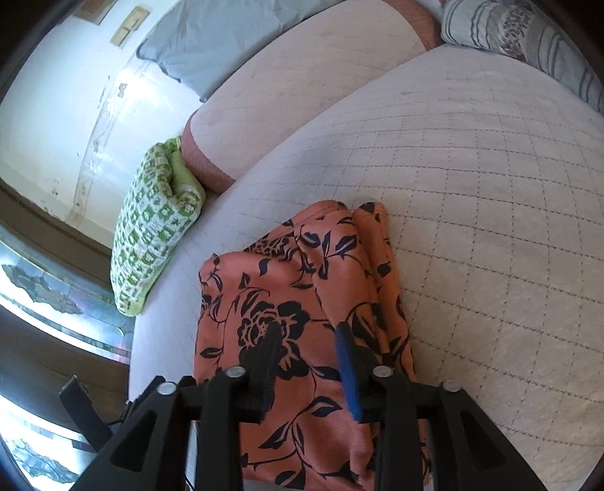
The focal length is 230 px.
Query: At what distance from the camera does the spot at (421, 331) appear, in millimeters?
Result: 160 millimeters
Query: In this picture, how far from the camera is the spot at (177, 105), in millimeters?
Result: 611 millimeters
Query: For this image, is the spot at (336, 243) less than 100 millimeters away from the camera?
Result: no
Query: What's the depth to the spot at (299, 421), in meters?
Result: 0.13 meters
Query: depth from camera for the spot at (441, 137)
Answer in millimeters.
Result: 220 millimeters
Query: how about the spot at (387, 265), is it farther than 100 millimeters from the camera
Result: yes
